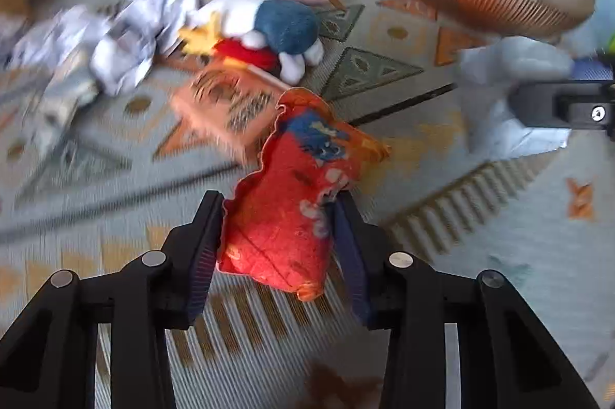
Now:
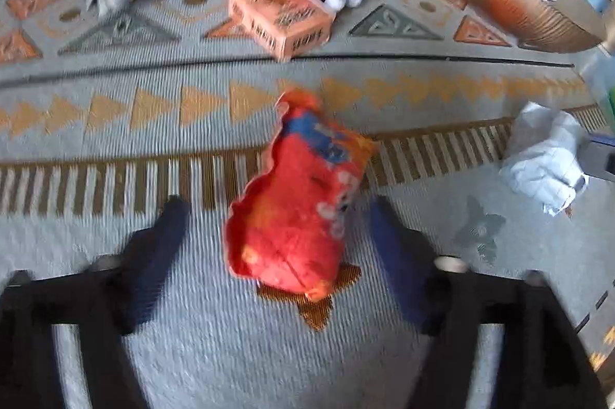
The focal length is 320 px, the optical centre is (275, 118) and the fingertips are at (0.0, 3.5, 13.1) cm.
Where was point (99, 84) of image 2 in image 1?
[63, 237]
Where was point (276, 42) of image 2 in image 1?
[235, 151]
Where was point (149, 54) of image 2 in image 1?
[104, 190]
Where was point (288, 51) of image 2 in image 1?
[251, 155]
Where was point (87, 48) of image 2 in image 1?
[41, 192]
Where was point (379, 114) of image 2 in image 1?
[373, 202]
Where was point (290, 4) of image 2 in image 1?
[241, 94]
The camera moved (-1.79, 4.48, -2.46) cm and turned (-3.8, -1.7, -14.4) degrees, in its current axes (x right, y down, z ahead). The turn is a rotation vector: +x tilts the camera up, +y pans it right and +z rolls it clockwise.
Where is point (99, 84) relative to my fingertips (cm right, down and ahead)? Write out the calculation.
Match in image 1: (63, 237)
Lens distortion: too large to triangulate
Estimated depth ≈ 16.5 cm
Right of the camera ≈ -10.3 cm
Down from the camera ≈ -2.0 cm
From the fingertips = (right, down, depth) - fingertips = (-10.3, -2.0, 16.5) - (0.0, 3.5, 13.1) = (-10.3, -5.5, 3.4) cm
Is that point where the fingertips would close? no
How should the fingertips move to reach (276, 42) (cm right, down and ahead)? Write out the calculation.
Match in image 1: (235, 151)
Lens distortion: small
Corrected for the turn = (235, 151) rotated by (3.8, 1.7, 14.4) degrees = (240, 120)
Disparity in y = 120 - 42 = 78 px
Pixels from centre = 120 - 118 = 2 px
Depth = (focal length · move down - pixels from centre · move ahead) / disparity = (320 · 4.48 - 2 · (-2.46)) / 78 = (1433.6 - (-4.92)) / 78 = 1438.52 / 78 = 18.4 cm
Right of the camera ≈ 0.1 cm
Down from the camera ≈ -4.5 cm
From the fingertips = (right, down, depth) - fingertips = (0.1, -4.5, 18.4) - (0.0, 3.5, 13.1) = (0.1, -8.0, 5.3) cm
Is that point where the fingertips would close? no
